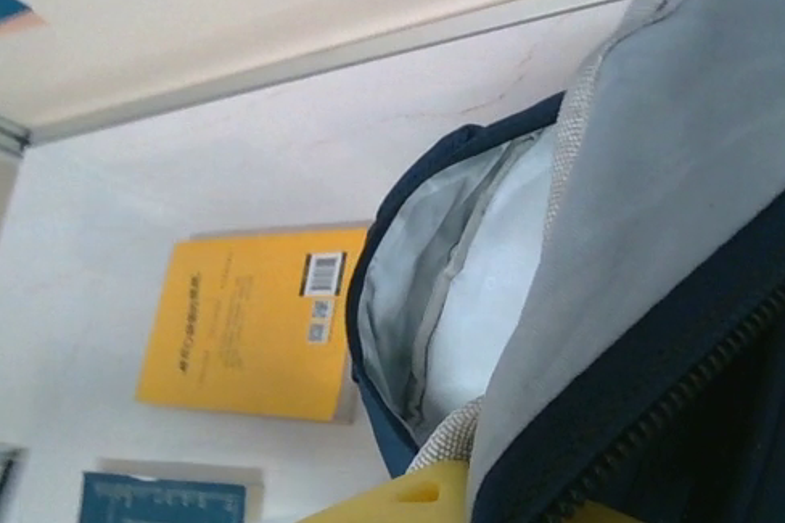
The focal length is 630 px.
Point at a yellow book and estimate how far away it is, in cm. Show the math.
Pixel: (251, 321)
Edges: (244, 414), (256, 234)
Size in the image = √((256 - 244)² + (414 - 234)²) = 180 px
Physical size ≈ 14.4 cm
Depth = focal length × physical size / size in the image = 630 × 14.4 / 180 = 50.4 cm
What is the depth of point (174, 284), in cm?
54.6
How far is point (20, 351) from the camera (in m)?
0.64
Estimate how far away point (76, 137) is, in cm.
71.3
